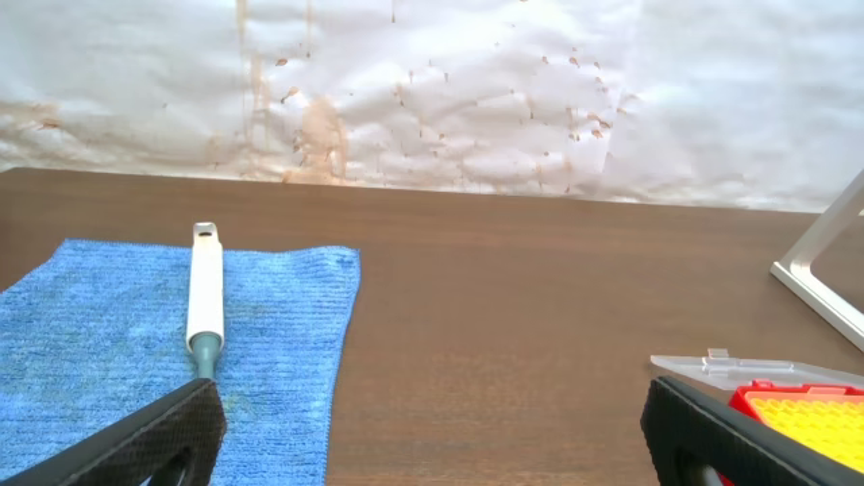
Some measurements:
> Give the straight-line distance between the cloth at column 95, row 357 and the tool tip. Give it in inches. Use a full sentence.
The gap between the jaw tips and the cloth is about 12.7 in.
